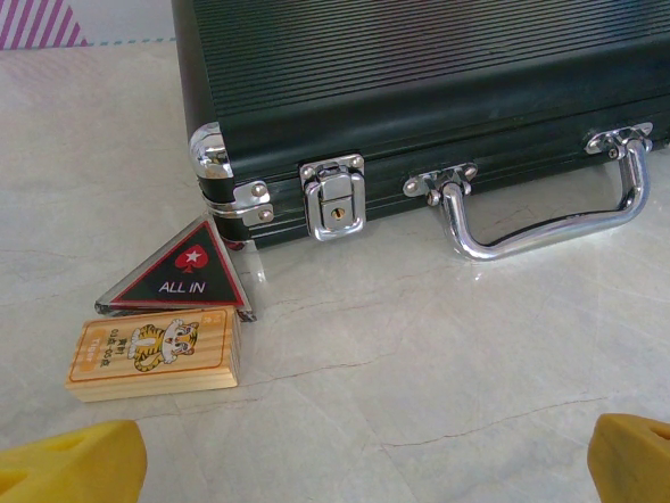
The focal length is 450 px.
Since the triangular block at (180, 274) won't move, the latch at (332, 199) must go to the left in the image to meet it.
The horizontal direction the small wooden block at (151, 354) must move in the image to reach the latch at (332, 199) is right.
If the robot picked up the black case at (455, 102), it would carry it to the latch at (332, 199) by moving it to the left in the frame.
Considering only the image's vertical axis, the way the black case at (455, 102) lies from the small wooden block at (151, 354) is up.
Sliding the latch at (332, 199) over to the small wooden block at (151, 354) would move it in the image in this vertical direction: down.
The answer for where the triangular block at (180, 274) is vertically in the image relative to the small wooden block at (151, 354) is up.
